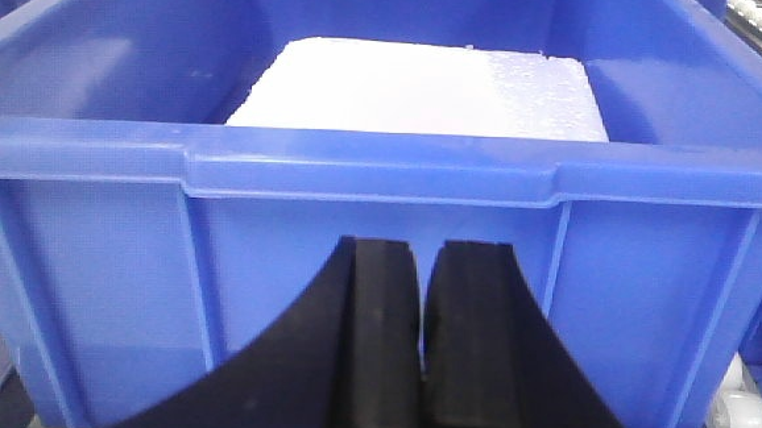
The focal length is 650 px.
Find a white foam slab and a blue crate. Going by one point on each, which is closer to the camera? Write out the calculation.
White foam slab: at (324, 82), depth ~ 49.8 cm
Blue crate: at (161, 233), depth ~ 24.6 cm
Depths: 24.6 < 49.8
Answer: blue crate
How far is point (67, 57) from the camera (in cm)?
31.5
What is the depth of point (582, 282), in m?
0.260
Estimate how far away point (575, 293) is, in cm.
26.3
